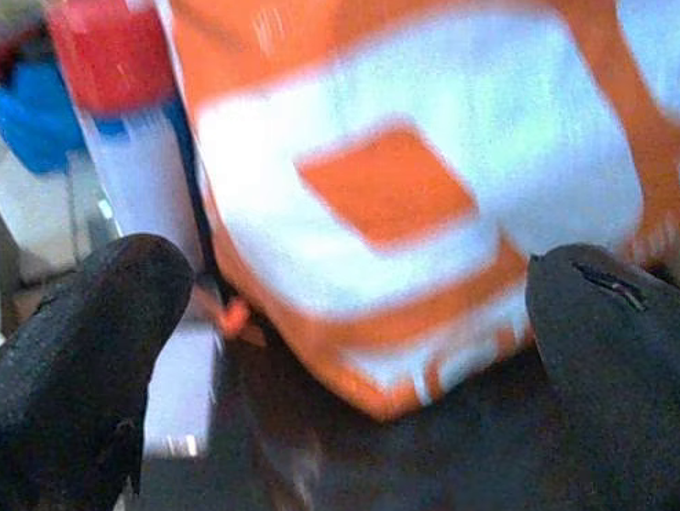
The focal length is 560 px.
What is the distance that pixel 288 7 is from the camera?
0.638ft

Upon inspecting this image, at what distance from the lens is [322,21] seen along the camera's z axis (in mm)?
193

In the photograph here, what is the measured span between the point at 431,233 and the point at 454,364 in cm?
10.3

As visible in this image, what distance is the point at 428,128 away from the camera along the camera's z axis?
0.219 meters

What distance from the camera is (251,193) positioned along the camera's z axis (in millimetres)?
263

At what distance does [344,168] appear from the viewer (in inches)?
9.11

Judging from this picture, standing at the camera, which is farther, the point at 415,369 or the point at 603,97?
the point at 415,369

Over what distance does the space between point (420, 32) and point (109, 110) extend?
19.2cm

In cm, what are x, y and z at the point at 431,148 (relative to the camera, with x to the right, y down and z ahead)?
(3.6, -4.3, 22.4)

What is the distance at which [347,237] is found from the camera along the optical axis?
10.03 inches

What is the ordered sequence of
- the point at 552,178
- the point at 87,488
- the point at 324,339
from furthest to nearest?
the point at 324,339, the point at 552,178, the point at 87,488

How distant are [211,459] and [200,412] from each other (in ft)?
0.091

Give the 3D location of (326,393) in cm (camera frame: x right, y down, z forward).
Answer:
(-0.8, 8.3, 34.4)

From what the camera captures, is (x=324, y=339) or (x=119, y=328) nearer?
(x=119, y=328)

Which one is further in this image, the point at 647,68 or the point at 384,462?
the point at 384,462

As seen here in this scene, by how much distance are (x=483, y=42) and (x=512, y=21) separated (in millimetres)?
12

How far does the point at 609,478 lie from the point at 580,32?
0.589 ft

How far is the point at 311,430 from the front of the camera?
330 mm

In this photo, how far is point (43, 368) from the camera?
0.198 ft

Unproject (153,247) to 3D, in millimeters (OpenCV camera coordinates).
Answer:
(-31, -1, 91)

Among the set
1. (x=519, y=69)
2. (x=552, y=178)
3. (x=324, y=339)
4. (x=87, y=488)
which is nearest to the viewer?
(x=87, y=488)

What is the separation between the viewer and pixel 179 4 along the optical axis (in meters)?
0.223
